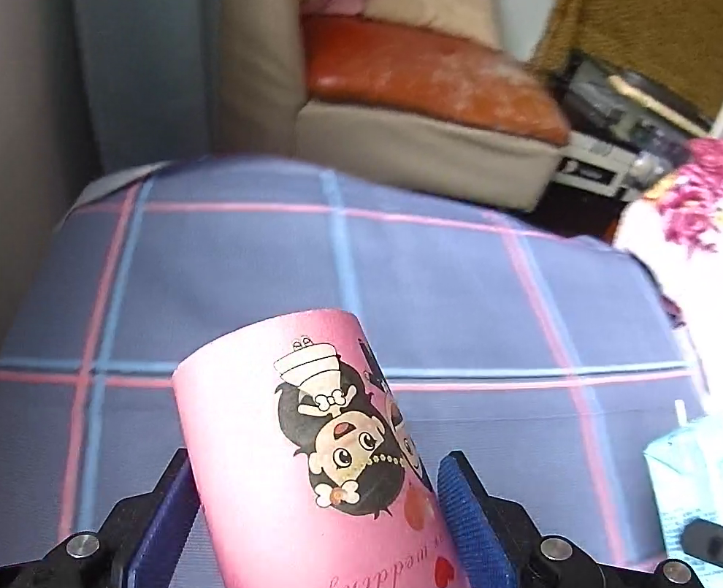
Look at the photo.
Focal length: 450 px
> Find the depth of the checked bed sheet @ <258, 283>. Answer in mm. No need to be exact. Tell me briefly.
Approximately 308 millimetres.
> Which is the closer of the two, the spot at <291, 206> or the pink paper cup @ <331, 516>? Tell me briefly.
Closer: the pink paper cup @ <331, 516>
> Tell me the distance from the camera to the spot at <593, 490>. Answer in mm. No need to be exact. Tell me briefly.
It's about 259 millimetres away.
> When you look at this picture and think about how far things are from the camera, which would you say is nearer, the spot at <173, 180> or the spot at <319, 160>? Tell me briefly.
The spot at <173, 180> sits closer.
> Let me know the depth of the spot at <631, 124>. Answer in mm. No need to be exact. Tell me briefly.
Close to 1267 millimetres.
